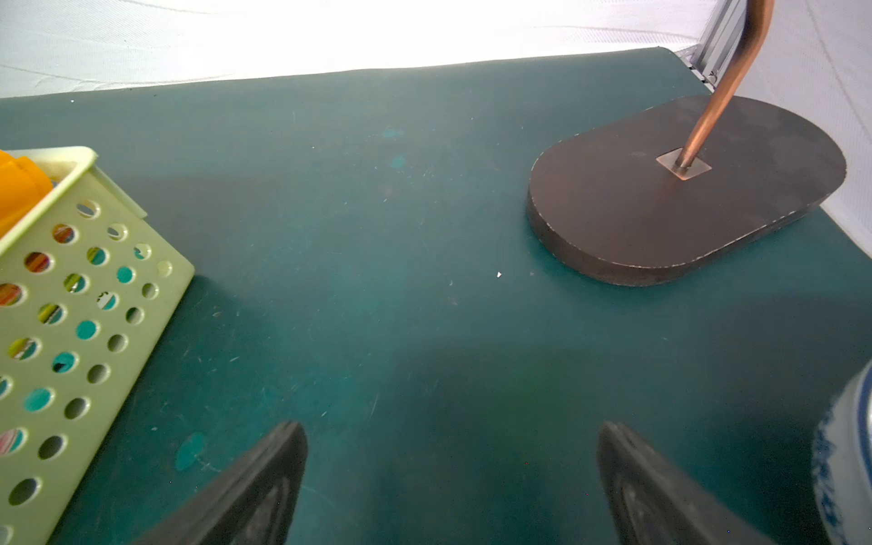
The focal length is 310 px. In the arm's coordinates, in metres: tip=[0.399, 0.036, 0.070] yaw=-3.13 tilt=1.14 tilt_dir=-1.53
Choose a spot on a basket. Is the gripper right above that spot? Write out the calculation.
Basket: at (95, 280)
Spot straight below the gripper: (453, 470)
Error right in the picture ~ -0.171 m
Error up in the picture ~ 0.065 m
Picture right, in the arm's axes = (cos(yaw), sin(yaw)) = (cos(-3.13), sin(-3.13)) = (-1.000, -0.012)
Picture up, in the arm's axes = (-sin(yaw), cos(yaw)) = (0.012, -1.000)
Move = error right * picture right + error up * picture up = -0.171 * (-1.000, -0.012) + 0.065 * (0.012, -1.000) = (0.172, -0.063) m
Target = tip + move = (0.399, 0.036) + (0.172, -0.063) = (0.571, -0.027) m
Distance to move = sqrt(0.172**2 + (-0.063)**2) = 0.183 m
Lined up (within 0.02 m)? 0.183 >= 0.02, so no
